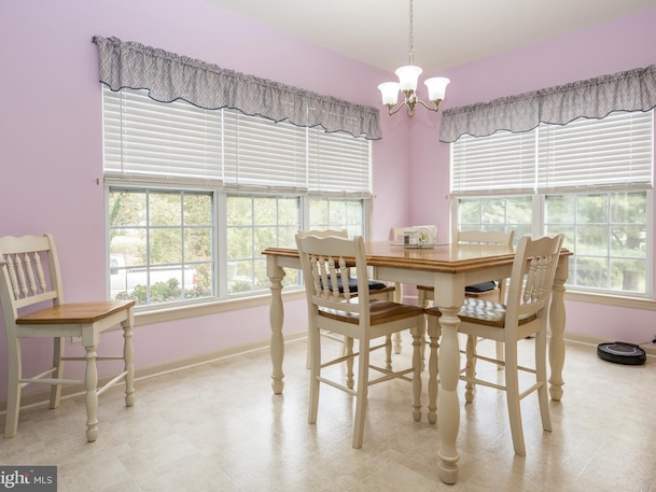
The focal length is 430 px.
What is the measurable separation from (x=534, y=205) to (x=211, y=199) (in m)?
2.85

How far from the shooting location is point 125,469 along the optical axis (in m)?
1.83

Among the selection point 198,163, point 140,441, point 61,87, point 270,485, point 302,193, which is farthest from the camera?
point 302,193

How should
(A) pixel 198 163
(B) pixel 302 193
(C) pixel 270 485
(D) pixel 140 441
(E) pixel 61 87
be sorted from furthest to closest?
(B) pixel 302 193 > (A) pixel 198 163 > (E) pixel 61 87 > (D) pixel 140 441 > (C) pixel 270 485

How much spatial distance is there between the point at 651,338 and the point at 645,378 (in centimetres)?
65

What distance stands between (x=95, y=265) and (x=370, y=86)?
120 inches

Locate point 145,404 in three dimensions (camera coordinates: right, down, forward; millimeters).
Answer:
(-1055, 917, 2494)

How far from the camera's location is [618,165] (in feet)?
11.5

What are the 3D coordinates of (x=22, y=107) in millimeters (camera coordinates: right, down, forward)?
(-1710, -777, 2396)

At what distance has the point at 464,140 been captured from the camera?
441 cm

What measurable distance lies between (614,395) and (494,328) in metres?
1.25

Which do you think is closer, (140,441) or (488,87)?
(140,441)

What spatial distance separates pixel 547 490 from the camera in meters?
1.69

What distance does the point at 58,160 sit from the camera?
8.27ft

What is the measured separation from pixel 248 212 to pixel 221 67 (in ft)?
3.63

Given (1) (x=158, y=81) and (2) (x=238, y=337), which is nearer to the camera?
(1) (x=158, y=81)

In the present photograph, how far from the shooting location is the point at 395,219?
473cm

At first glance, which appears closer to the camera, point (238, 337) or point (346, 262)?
point (346, 262)

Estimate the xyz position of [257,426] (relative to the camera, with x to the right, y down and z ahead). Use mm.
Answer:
(-359, 926, 2212)

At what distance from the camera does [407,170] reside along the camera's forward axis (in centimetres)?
483

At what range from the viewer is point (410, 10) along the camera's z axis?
3022 millimetres

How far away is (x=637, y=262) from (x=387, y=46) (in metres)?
2.78

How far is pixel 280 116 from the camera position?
3.52m
